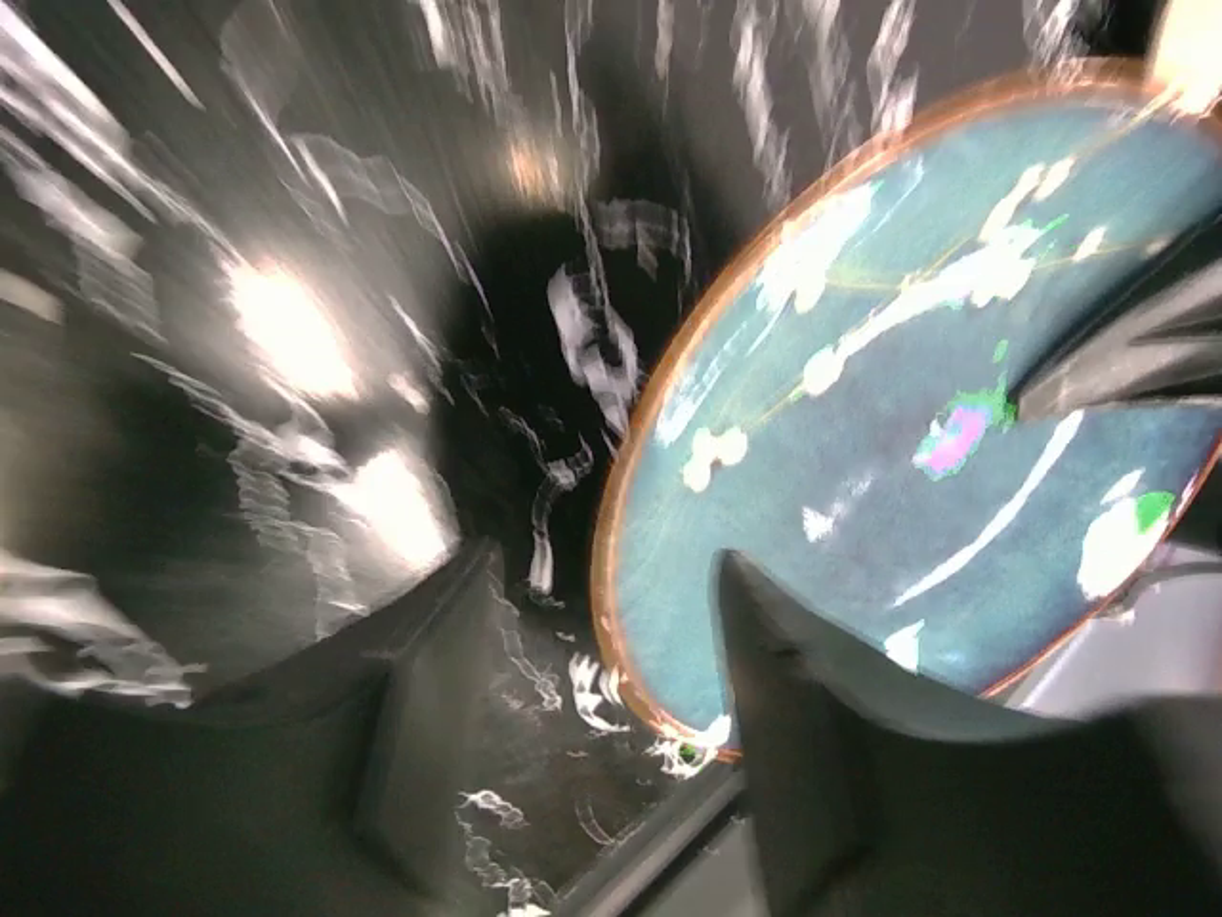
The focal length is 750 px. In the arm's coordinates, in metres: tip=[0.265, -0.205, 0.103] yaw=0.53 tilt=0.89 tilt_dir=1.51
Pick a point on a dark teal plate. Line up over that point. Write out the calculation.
Dark teal plate: at (825, 430)
Going straight down, the gripper lands at: (429, 484)
Error right in the image: about 0.082 m
Error up in the image: about 0.020 m
Image right, in the arm's axes = (cos(yaw), sin(yaw)) = (cos(0.53), sin(0.53)) = (0.863, 0.506)
Image up, in the arm's axes = (-sin(yaw), cos(yaw)) = (-0.506, 0.863)
Move = error right * image right + error up * image up = 0.082 * (0.863, 0.506) + 0.020 * (-0.506, 0.863) = (0.061, 0.059) m
Target = tip + move = (0.265, -0.205) + (0.061, 0.059) = (0.326, -0.146) m
Distance to move = sqrt(0.061^2 + 0.059^2) = 0.085 m
Lined up already (within 0.02 m)? 0.085 >= 0.02, so no
